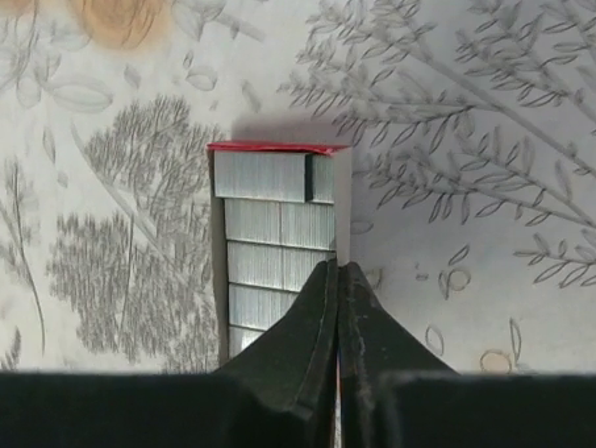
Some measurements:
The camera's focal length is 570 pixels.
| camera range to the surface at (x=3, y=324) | 20.7 centimeters |
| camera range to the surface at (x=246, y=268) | 16.3 centimeters |
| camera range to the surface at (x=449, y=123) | 14.2 centimeters |
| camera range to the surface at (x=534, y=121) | 13.5 centimeters |
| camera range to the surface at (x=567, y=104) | 13.2 centimeters |
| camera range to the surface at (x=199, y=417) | 3.3 centimeters |
